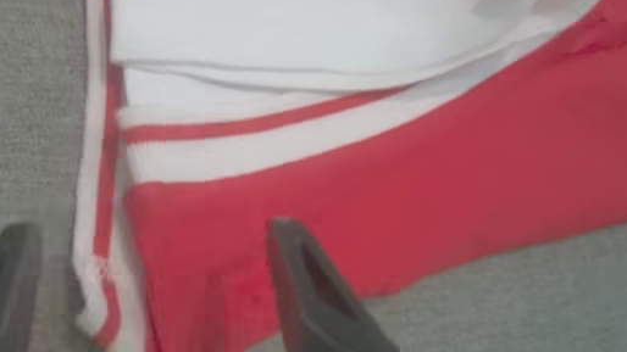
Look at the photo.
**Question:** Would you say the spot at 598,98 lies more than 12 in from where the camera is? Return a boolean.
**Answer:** false

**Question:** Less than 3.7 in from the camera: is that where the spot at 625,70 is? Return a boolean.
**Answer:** false

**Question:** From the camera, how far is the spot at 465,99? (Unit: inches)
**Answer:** 7.2 in

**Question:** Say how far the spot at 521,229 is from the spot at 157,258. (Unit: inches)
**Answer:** 4.5 in

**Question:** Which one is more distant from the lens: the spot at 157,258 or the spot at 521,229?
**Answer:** the spot at 521,229

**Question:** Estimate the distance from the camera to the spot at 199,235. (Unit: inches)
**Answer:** 4.8 in

